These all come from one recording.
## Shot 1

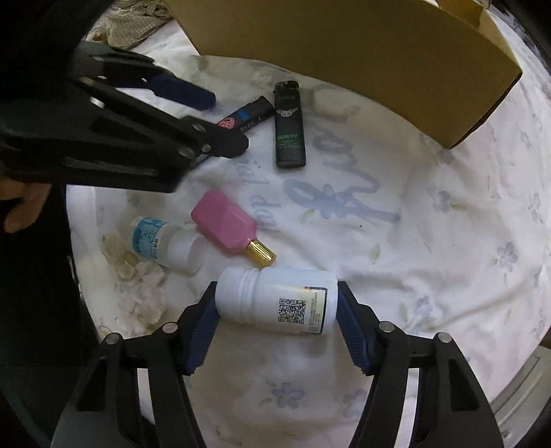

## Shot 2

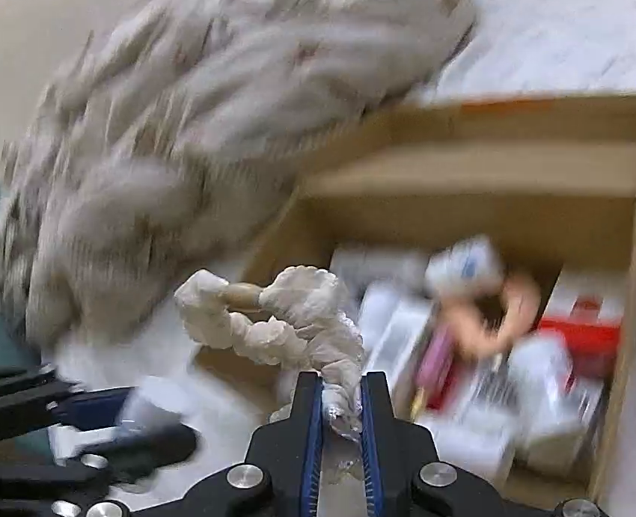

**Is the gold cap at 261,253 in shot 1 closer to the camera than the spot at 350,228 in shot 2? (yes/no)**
Yes.

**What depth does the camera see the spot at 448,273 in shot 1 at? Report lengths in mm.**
100 mm.

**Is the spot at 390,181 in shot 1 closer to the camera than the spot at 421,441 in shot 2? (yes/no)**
No.

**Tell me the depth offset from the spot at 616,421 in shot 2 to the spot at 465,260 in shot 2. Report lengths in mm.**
149 mm.

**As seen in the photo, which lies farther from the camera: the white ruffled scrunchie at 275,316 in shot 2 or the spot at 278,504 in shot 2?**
The white ruffled scrunchie at 275,316 in shot 2.

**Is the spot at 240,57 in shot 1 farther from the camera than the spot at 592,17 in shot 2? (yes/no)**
No.

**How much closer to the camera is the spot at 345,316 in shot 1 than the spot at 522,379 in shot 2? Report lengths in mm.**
142 mm.

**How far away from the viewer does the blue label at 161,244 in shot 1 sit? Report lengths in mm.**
117 mm.

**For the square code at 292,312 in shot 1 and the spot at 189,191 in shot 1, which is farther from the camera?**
The spot at 189,191 in shot 1.

